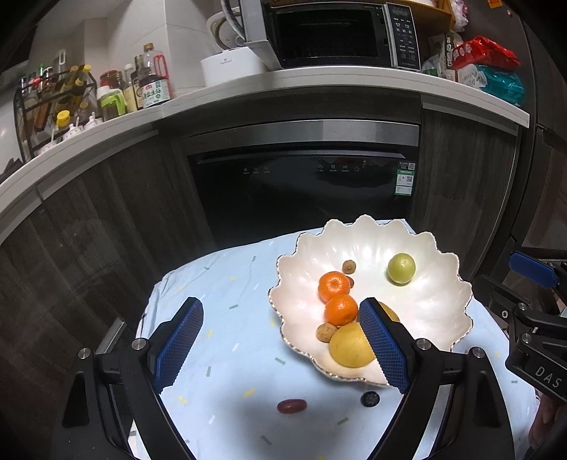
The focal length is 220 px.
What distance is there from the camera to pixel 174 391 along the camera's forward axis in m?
0.215

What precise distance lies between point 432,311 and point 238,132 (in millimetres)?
532

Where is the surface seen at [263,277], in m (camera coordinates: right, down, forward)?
(-0.031, 0.064, 0.377)

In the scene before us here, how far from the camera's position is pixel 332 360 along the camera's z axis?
22.3 cm

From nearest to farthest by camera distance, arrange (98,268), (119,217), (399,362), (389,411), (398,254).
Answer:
(399,362) < (389,411) < (398,254) < (98,268) < (119,217)

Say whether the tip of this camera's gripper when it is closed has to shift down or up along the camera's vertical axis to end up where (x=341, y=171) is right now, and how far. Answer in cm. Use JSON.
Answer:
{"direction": "up", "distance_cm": 19.5}

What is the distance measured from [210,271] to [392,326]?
0.370 m

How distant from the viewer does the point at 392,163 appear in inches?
16.61

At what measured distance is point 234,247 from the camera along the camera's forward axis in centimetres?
45.3

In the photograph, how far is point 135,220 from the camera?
43.6 cm

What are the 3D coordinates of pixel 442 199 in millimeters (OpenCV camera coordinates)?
(411, -104, 432)

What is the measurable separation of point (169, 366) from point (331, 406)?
22.0 centimetres

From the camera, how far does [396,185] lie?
1.475 ft

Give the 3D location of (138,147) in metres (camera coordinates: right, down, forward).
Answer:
(-0.346, -0.228, 0.409)

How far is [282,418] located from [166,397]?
0.156m

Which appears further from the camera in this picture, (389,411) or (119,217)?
(119,217)

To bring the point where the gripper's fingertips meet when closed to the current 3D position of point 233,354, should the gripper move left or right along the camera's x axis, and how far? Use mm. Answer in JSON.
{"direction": "left", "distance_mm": 65}

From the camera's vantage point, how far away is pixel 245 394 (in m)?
0.218

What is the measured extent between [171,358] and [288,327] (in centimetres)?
18.6

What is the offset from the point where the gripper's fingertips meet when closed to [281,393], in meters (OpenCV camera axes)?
(0.001, 0.151, 0.086)

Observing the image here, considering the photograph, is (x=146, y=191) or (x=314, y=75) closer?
(x=314, y=75)

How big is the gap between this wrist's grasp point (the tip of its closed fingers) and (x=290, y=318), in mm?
146

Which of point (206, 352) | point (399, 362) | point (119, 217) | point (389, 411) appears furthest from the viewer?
point (119, 217)

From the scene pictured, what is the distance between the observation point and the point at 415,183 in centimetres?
43.4

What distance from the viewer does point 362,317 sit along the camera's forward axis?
0.107 metres

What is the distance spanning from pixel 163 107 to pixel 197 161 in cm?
18.8

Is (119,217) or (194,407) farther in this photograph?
(119,217)
